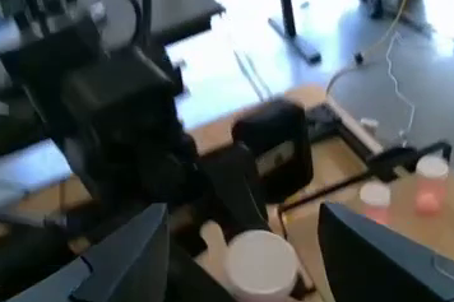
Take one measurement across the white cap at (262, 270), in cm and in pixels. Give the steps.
Physical span: about 2.4 cm
Edge pixels: (262, 231), (262, 296)
Span in pixels = 296 - 231 = 65 px
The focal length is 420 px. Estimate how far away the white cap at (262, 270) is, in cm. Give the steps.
Depth = focal length * physical span / span in pixels = 420 * 2.4 / 65 = 15.5 cm
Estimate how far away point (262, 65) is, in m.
2.684
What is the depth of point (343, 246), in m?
0.090
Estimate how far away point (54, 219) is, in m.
0.700
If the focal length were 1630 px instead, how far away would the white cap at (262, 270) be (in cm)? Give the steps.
Depth = focal length * physical span / span in pixels = 1630 * 2.4 / 65 = 60.2 cm
